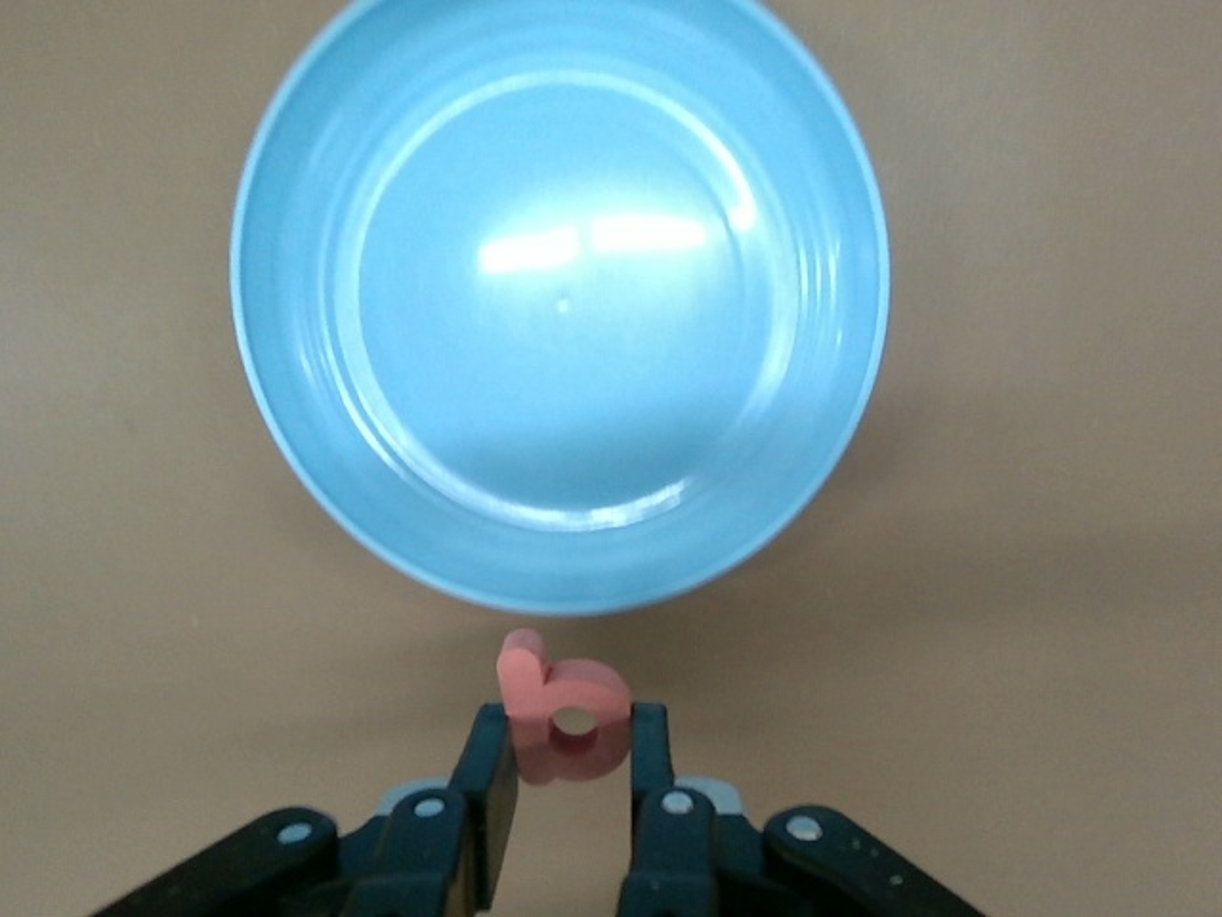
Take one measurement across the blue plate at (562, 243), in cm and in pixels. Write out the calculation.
Actual size: about 19.4 cm
Edges: (235, 307), (884, 307)
Apparent size = 884 - 235 = 649 px
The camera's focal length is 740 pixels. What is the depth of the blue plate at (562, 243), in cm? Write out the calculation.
Distance = focal length * actual size / apparent size = 740 * 19.4 / 649 = 22.1 cm
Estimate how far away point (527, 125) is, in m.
0.23
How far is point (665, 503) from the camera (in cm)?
24.6
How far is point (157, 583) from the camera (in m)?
0.27
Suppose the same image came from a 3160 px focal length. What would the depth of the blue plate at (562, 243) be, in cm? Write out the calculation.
Distance = focal length * actual size / apparent size = 3160 * 19.4 / 649 = 94.5 cm
